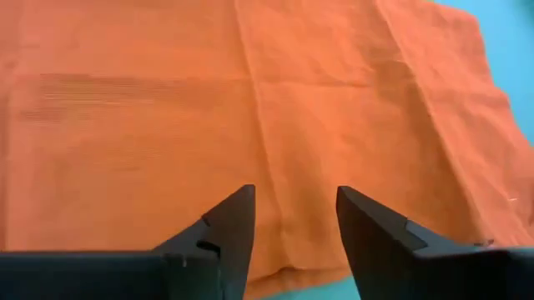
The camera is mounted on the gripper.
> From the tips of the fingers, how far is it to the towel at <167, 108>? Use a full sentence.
The distance separating the towel at <167, 108> from the fingertips is 3.6 inches.
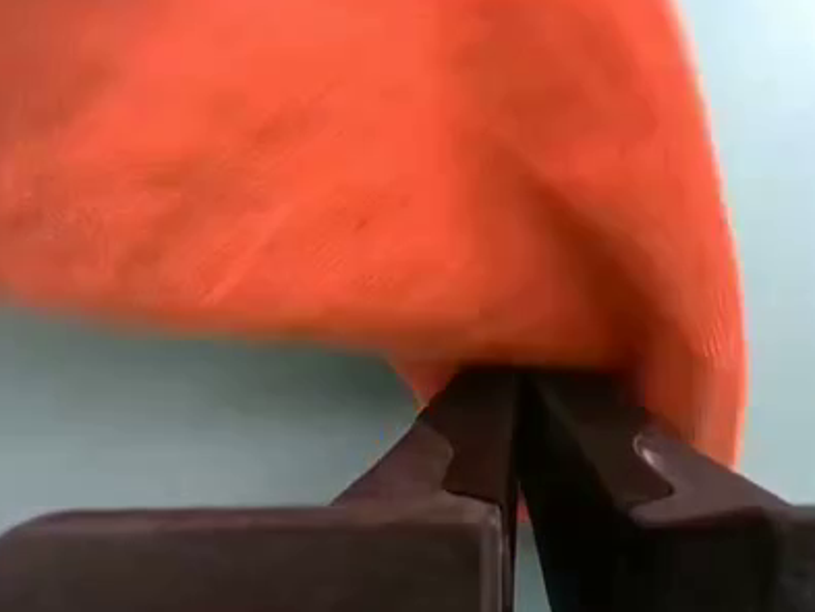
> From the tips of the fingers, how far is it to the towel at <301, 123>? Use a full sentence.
The distance separating the towel at <301, 123> from the fingertips is 2.1 inches.
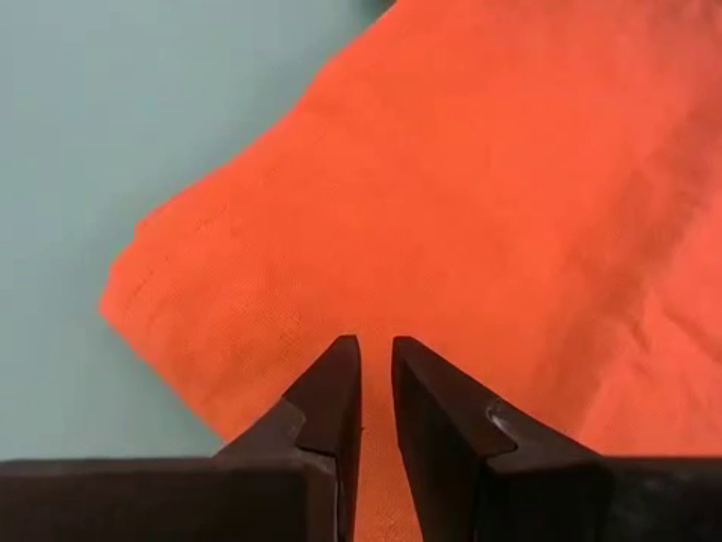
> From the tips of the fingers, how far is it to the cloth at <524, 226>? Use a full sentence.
The distance separating the cloth at <524, 226> from the fingertips is 2.8 inches.
